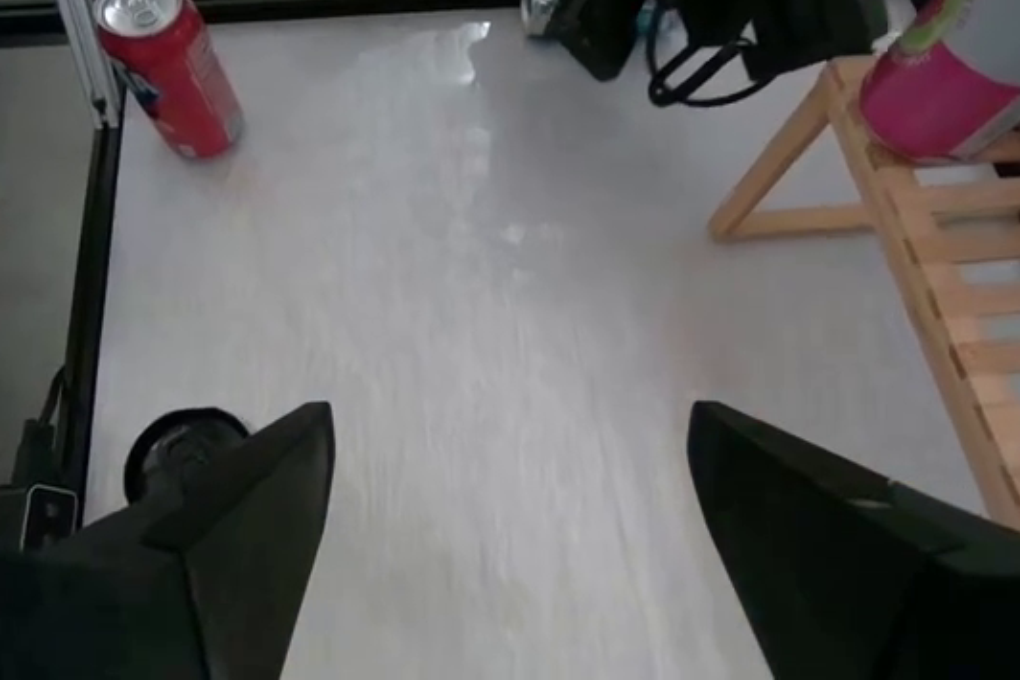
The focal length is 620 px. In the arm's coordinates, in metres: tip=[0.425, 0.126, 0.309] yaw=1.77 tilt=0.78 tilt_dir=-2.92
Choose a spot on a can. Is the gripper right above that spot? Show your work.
Can: at (148, 20)
Going straight down, the gripper lands at: (487, 560)
Gap right in the picture: about -0.207 m
Gap up in the picture: about 0.307 m
Picture right, in the arm's axes = (cos(yaw), sin(yaw)) = (cos(1.77), sin(1.77)) = (-0.198, 0.980)
Picture up, in the arm's axes = (-sin(yaw), cos(yaw)) = (-0.980, -0.198)
Move = gap right * picture right + gap up * picture up = -0.207 * (-0.198, 0.980) + 0.307 * (-0.980, -0.198) = (-0.260, -0.264) m
New position = tip + move = (0.425, 0.126) + (-0.260, -0.264) = (0.165, -0.138) m
Distance to move = sqrt((-0.260)^2 + (-0.264)^2) = 0.371 m
Lined up (within 0.02 m)? 0.371 >= 0.02, so no
